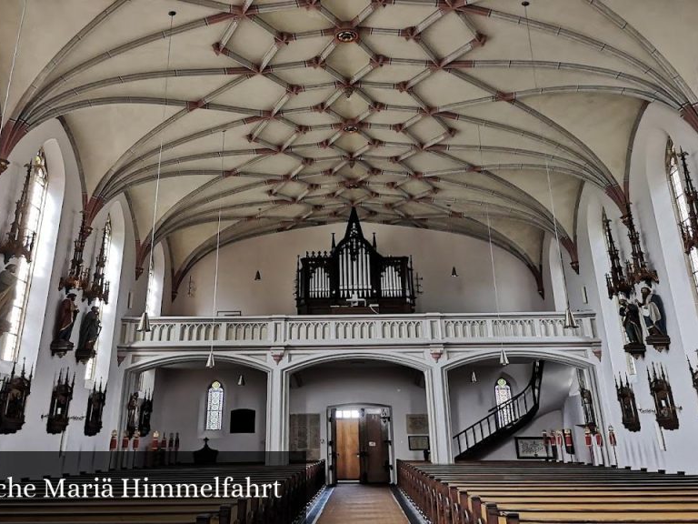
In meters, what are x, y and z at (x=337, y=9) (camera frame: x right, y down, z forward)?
(-0.22, -4.79, 10.87)

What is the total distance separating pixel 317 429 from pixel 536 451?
7.51 meters

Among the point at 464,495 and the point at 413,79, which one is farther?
the point at 413,79

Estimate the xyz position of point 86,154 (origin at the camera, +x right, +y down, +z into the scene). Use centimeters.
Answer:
(-625, -256, 1350)

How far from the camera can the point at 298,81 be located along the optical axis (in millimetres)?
13038

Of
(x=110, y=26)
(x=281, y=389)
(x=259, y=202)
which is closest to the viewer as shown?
(x=110, y=26)

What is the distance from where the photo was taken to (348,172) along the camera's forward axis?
17895mm

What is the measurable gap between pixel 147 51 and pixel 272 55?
2.46 m

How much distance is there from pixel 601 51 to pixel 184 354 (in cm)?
1264

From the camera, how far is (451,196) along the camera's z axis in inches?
737

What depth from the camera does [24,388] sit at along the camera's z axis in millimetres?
10976

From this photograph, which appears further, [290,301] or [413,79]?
[290,301]

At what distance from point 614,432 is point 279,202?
12023mm

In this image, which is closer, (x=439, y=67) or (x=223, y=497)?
(x=223, y=497)

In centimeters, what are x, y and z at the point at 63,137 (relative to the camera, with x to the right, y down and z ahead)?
(-638, -277, 1263)

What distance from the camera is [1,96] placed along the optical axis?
10164 mm

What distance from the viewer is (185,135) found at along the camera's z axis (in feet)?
46.1

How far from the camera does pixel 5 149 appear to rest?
1011cm

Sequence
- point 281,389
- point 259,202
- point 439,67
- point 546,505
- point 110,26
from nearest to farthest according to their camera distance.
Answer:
point 546,505 < point 110,26 < point 439,67 < point 281,389 < point 259,202

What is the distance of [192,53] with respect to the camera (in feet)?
37.2

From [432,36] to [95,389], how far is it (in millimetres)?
11741

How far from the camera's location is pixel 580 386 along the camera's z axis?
678 inches

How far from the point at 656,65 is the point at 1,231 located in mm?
12522
